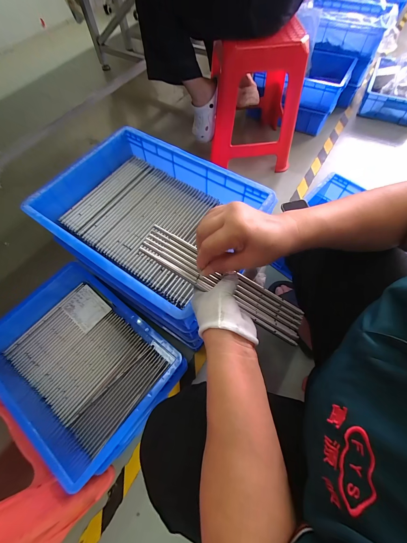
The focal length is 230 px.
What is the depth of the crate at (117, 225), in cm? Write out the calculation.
Edge pixels: (20, 207), (189, 327)
Actual size ≈ 43.4 cm
Apparent size = sqrt((189 - 20)^2 + (327 - 207)^2) = 207 px
Distance = focal length * actual size / apparent size = 230 * 43.4 / 207 = 48.2 cm
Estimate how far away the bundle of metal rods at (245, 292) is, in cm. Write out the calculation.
Edge pixels: (145, 237), (299, 329)
Actual size ≈ 25.3 cm
Apparent size = sqrt((299 - 145)^2 + (329 - 237)^2) = 179 px
Distance = focal length * actual size / apparent size = 230 * 25.3 / 179 = 32.5 cm
